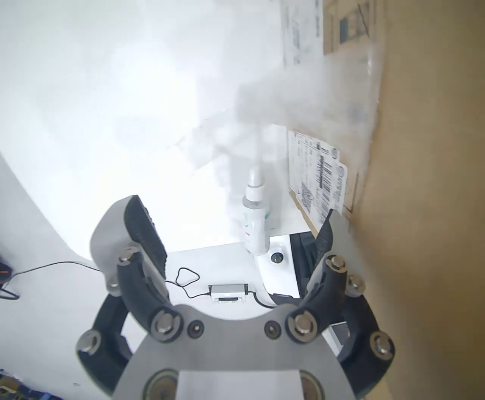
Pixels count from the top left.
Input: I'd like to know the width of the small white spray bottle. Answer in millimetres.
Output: Approximately 37 mm
